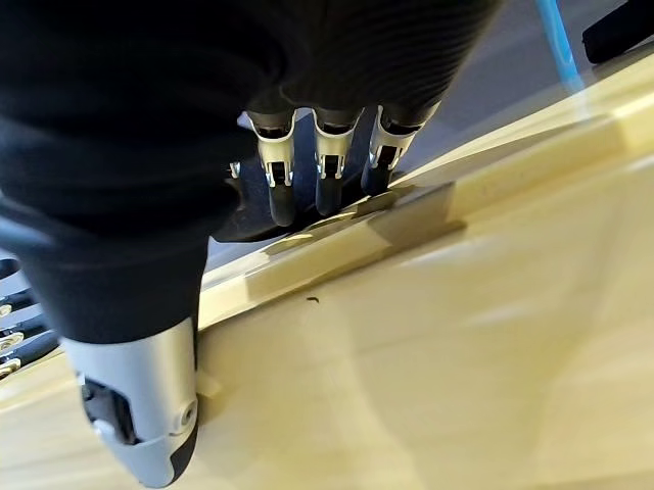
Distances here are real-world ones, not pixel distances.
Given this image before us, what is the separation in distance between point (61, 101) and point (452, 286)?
0.090m

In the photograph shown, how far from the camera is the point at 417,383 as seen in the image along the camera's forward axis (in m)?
0.095

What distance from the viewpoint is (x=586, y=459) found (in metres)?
0.082

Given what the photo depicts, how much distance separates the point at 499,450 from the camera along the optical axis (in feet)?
0.294

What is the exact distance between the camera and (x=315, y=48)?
60 millimetres

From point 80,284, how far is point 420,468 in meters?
0.102

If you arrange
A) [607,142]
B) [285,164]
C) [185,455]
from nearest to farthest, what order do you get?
[607,142] < [185,455] < [285,164]

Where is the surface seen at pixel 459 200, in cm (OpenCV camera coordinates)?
(3.9, -1.6, 8.6)

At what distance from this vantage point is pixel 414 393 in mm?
96

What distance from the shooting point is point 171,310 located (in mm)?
75

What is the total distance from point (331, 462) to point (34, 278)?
98 mm

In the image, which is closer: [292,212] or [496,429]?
[496,429]

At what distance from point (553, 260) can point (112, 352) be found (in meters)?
0.110

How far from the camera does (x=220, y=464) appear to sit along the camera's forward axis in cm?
12.3

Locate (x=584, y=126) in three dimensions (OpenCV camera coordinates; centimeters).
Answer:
(6.6, -3.3, 7.8)

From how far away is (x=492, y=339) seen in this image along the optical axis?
8.8cm

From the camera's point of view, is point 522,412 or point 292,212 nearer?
point 522,412

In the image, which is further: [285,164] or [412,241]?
[285,164]

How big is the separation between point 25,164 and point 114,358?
0.049 meters

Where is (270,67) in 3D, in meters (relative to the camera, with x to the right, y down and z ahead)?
(-0.007, -0.032, 0.054)

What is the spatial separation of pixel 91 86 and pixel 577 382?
0.118 m

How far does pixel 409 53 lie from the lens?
0.066 m

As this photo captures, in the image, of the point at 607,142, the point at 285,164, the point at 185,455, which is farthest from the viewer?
the point at 285,164
